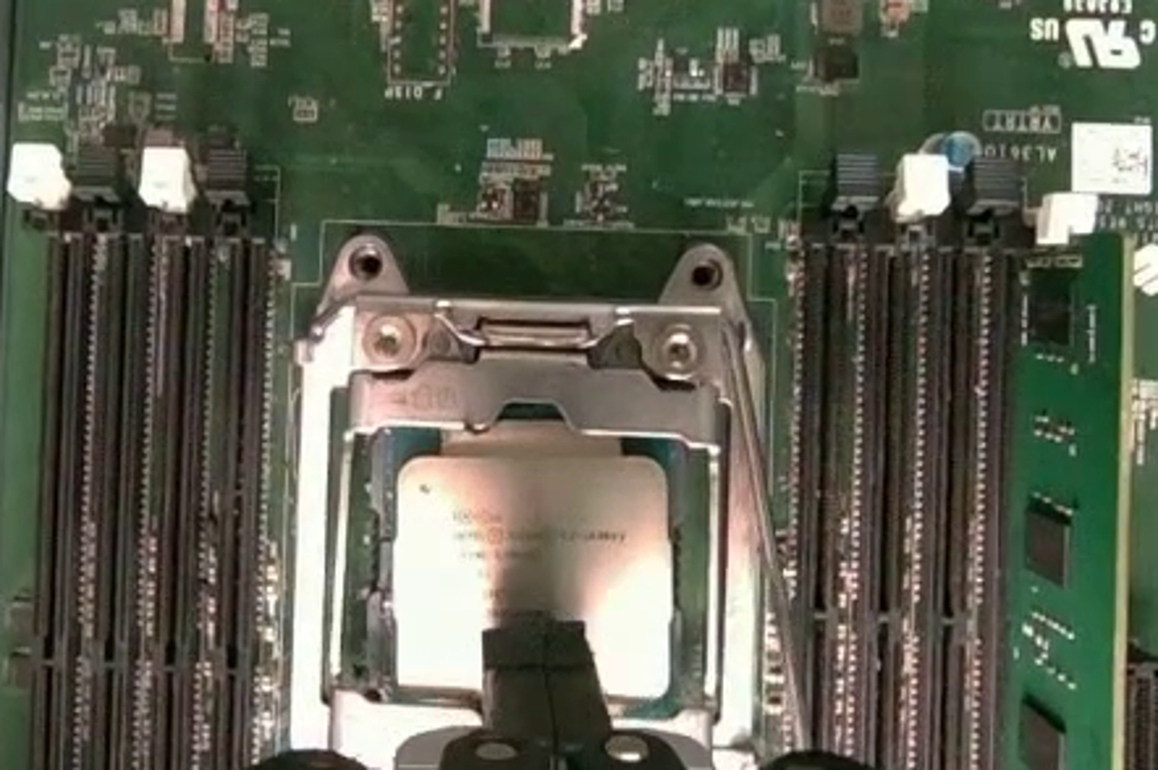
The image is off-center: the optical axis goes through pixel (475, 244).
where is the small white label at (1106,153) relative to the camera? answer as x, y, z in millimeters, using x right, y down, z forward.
(104, -15, 170)
